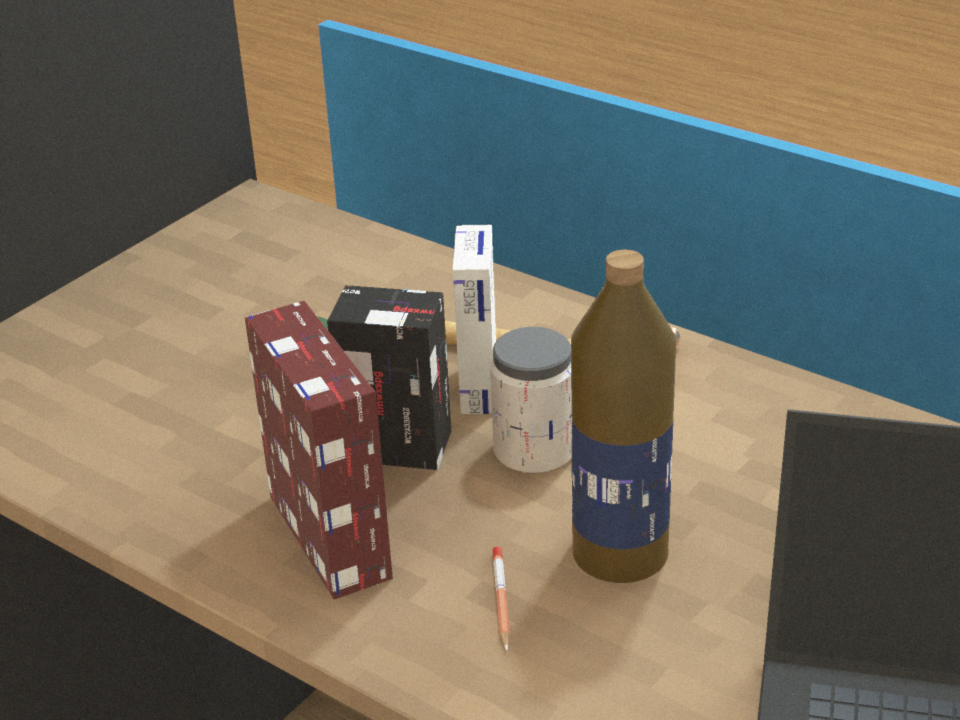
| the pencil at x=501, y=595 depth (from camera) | 1.40 meters |
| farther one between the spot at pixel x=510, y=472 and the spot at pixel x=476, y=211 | the spot at pixel x=476, y=211 |
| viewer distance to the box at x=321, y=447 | 1.32 meters |
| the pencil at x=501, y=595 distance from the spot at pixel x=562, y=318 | 0.47 meters |
